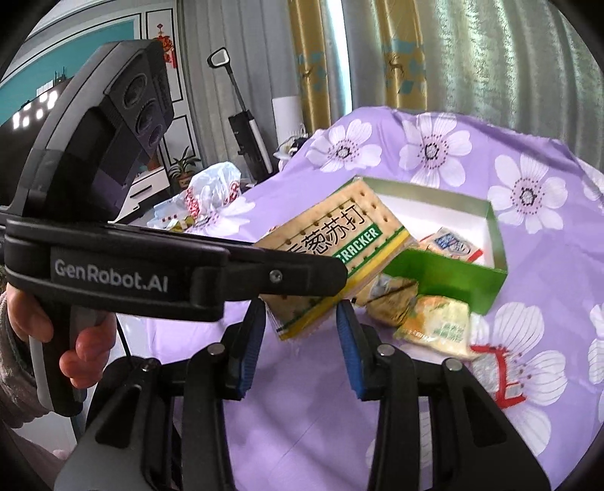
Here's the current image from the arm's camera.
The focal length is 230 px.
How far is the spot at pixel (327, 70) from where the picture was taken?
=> 95 centimetres
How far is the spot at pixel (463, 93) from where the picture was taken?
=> 64 centimetres
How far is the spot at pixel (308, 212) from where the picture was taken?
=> 14 centimetres
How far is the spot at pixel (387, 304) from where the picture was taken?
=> 21 centimetres
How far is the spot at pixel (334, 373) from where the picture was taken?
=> 20 centimetres
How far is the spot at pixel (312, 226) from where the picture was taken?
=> 13 centimetres
